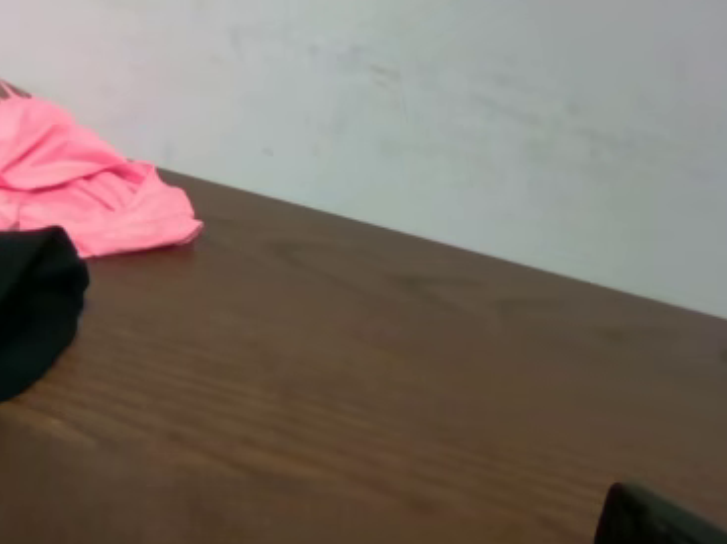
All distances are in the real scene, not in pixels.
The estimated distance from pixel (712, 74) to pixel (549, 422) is 36 cm.
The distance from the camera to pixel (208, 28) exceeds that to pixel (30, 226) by 12 cm.
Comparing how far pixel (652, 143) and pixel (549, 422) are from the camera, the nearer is pixel (549, 422).
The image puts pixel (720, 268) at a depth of 72 cm.
